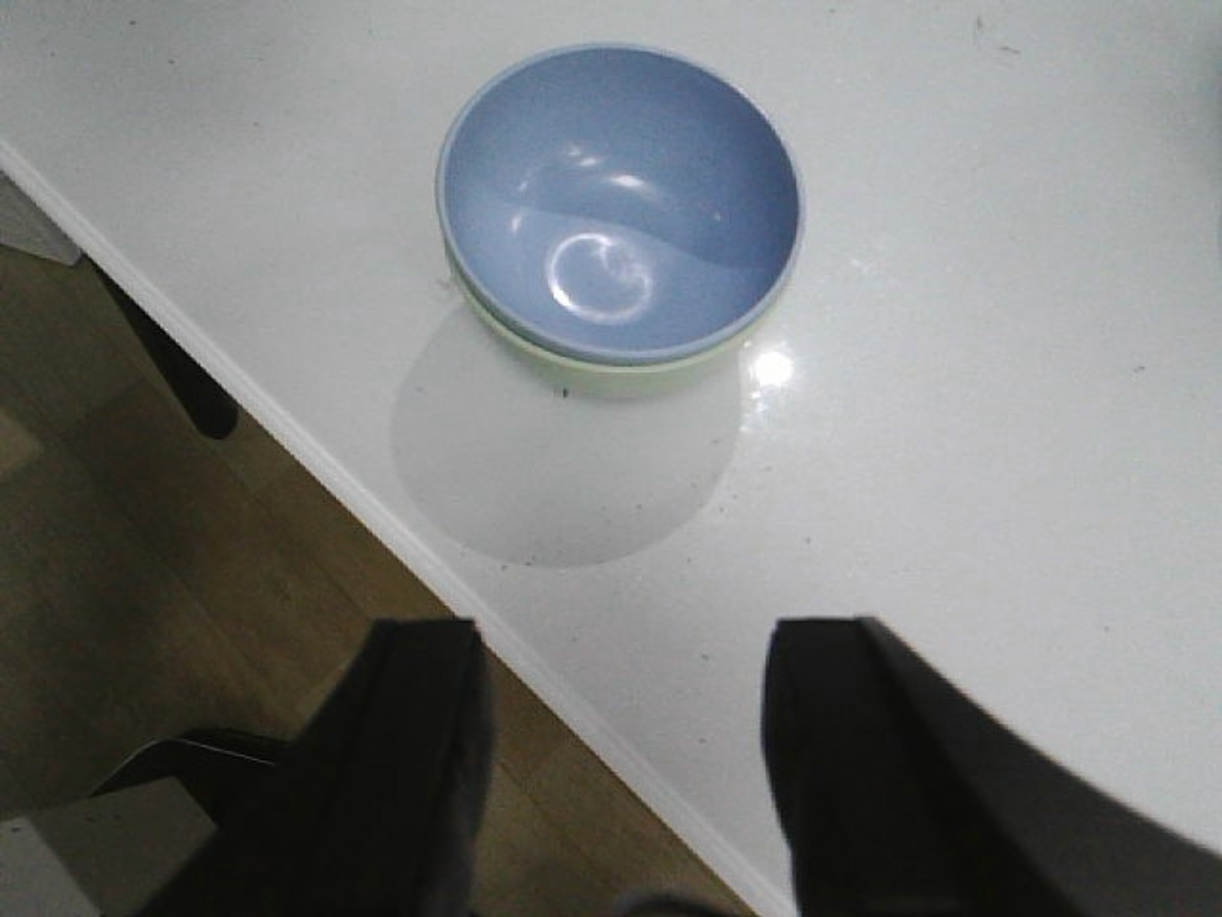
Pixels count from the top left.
> Tell me how wide the blue bowl is.
approximately 13.4 cm
